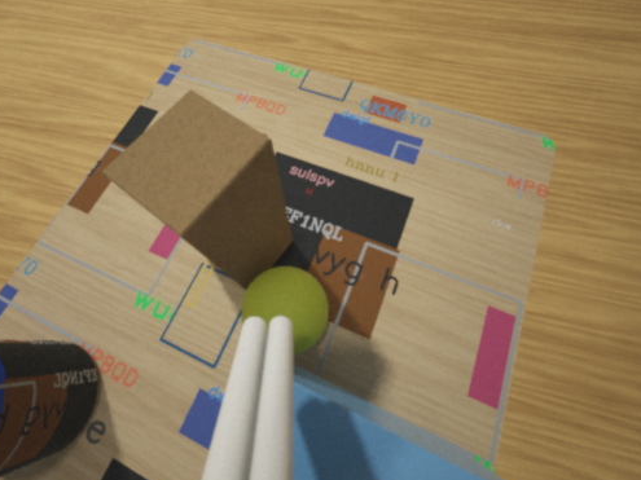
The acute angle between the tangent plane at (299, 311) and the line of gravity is 66°.
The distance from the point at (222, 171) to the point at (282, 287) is 8 cm.
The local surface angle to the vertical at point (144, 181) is 90°.
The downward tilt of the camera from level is 71°.
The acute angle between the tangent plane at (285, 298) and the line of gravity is 80°.
